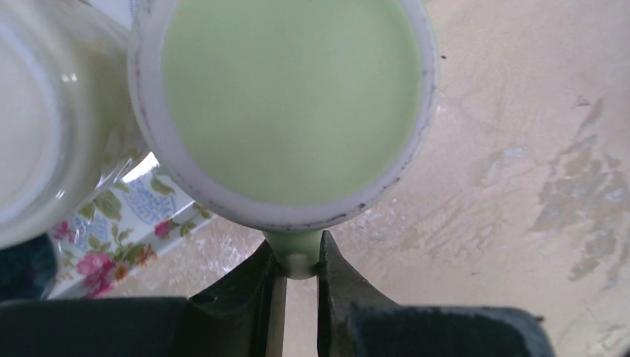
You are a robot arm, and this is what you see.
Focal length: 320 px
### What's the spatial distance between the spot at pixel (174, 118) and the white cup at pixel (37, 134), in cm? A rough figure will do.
4

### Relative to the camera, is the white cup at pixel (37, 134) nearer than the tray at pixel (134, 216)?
Yep

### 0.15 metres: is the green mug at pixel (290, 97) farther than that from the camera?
Nope

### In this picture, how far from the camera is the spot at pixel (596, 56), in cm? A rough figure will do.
24

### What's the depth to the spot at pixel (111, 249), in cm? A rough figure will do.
18

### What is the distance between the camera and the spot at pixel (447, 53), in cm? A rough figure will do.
20

